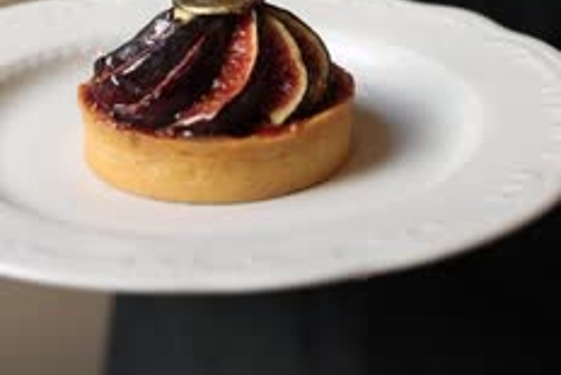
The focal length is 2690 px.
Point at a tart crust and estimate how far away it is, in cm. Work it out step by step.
Location: (221, 156)
Opposite edges: (88, 163), (349, 148)
Apparent span = √((349 − 88)² + (163 − 148)²) = 261 px
Physical span ≈ 8.6 cm
Depth = focal length × physical span / apparent span = 2690 × 8.6 / 261 = 88.6 cm
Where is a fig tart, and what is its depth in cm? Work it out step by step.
Location: (218, 102)
Opposite edges: (83, 114), (354, 88)
Apparent span = √((354 − 83)² + (114 − 88)²) = 272 px
Physical span ≈ 9.1 cm
Depth = focal length × physical span / apparent span = 2690 × 9.1 / 272 = 90.0 cm
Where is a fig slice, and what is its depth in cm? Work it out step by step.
Location: (226, 76)
Opposite edges: (192, 127), (255, 13)
Apparent span = √((255 − 192)² + (127 − 13)²) = 130 px
Physical span ≈ 4.3 cm
Depth = focal length × physical span / apparent span = 2690 × 4.3 / 130 = 89.0 cm
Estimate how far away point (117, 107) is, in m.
0.897
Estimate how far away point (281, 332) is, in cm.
98.3
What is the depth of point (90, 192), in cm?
89.1
